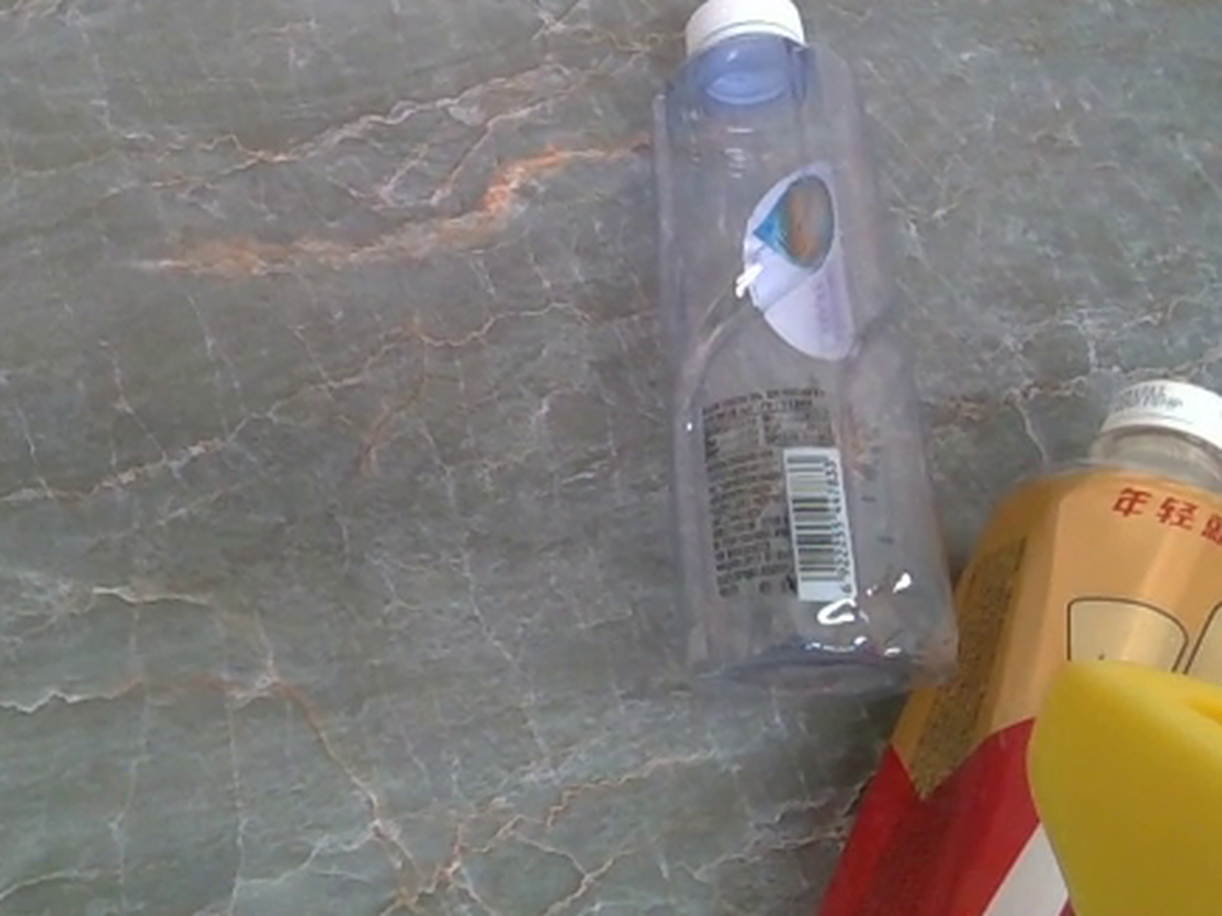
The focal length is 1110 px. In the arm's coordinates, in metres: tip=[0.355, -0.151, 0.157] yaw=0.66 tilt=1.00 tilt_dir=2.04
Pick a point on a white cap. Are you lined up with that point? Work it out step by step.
White cap: at (1172, 406)
Going straight down, the gripper lands at: (289, 838)
Error right in the image ≈ 0.197 m
Error up in the image ≈ 0.092 m
Image right, in the arm's axes = (cos(yaw), sin(yaw)) = (cos(0.66), sin(0.66)) = (0.790, 0.613)
Image up, in the arm's axes = (-sin(yaw), cos(yaw)) = (-0.613, 0.790)
Move = error right × image right + error up × image up = 0.197 × (0.790, 0.613) + 0.092 × (-0.613, 0.790) = (0.099, 0.193) m
New position = tip + move = (0.355, -0.151) + (0.099, 0.193) = (0.454, 0.042) m
Distance to move = √(0.099² + 0.193²) = 0.217 m
Lined up (within 0.02 m)? 0.217 ≥ 0.02, so no
